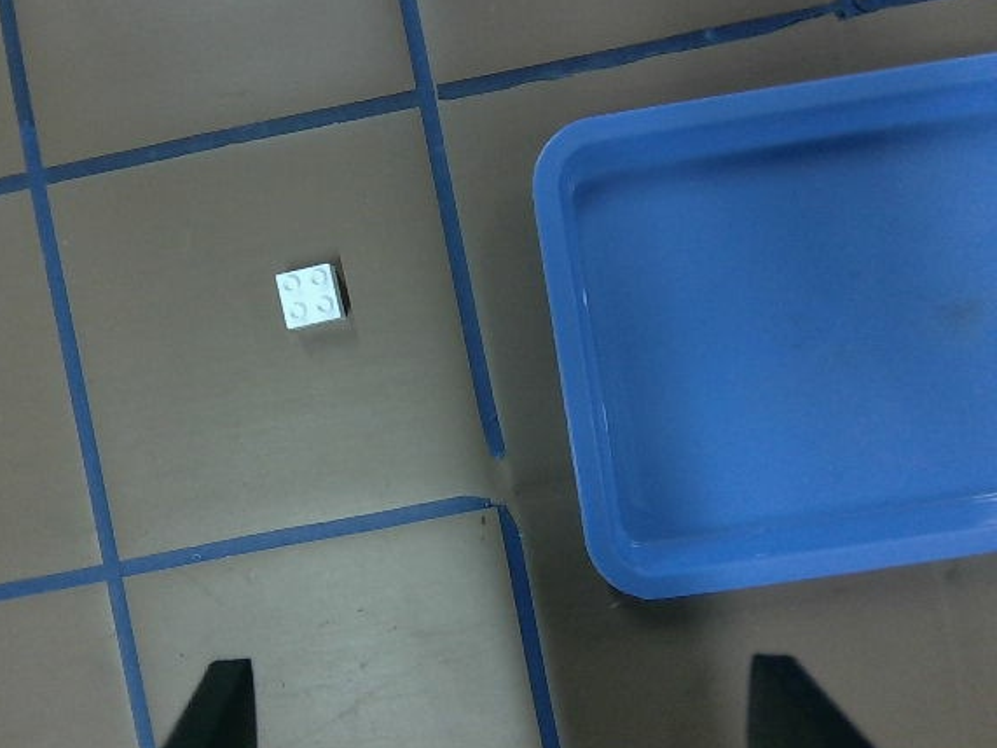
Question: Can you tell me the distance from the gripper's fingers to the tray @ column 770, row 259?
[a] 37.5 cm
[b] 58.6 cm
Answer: a

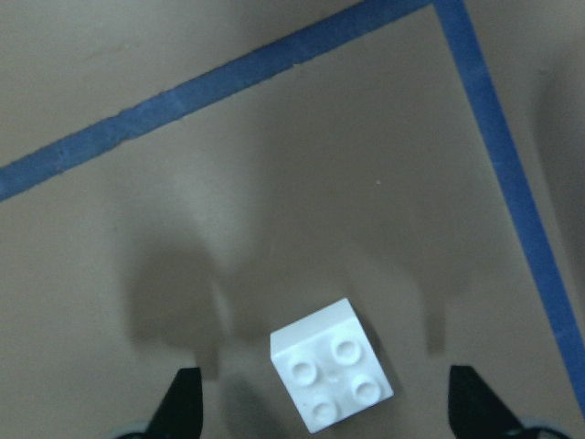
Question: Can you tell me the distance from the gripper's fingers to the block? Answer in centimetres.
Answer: 1.8 cm

